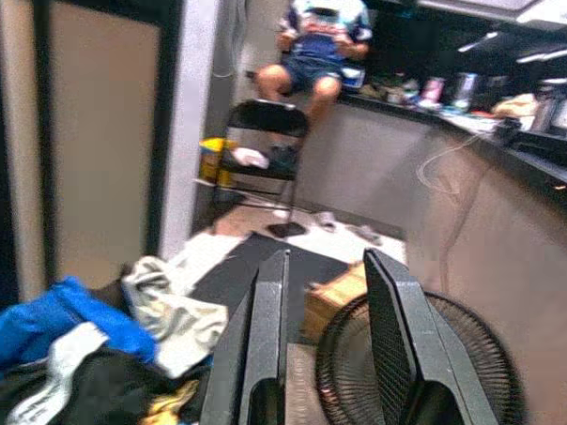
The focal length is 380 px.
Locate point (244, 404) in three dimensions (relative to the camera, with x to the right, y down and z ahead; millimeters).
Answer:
(-7, 33, 64)

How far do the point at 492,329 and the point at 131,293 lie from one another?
1.839 feet

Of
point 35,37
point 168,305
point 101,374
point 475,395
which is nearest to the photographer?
point 475,395

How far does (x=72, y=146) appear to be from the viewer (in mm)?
955

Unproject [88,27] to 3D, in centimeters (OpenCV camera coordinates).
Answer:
(-45.8, -43.5, 89.4)

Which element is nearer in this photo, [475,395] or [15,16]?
[475,395]

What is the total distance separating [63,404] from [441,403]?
1.305ft

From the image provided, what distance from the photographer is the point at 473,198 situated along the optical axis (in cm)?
121.9

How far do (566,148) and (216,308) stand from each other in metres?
0.982

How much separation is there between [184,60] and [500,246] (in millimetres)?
995

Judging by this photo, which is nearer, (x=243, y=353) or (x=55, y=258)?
(x=243, y=353)

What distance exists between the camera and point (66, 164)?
3.147ft

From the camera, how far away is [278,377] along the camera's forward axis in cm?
6.7

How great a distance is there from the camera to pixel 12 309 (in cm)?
45.8

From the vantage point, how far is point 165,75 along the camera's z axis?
1.067 m

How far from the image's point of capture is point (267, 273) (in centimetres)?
9.2

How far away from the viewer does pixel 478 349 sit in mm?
608

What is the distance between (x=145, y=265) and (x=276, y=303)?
1.736 ft

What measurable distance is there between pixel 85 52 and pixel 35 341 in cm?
73.1

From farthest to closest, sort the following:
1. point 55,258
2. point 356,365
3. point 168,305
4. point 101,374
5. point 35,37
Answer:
point 55,258 > point 35,37 > point 356,365 > point 168,305 > point 101,374

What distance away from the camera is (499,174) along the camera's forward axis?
105.6 centimetres

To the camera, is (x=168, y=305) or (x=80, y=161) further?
(x=80, y=161)

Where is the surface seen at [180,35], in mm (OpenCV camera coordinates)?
(-287, -496, 1058)
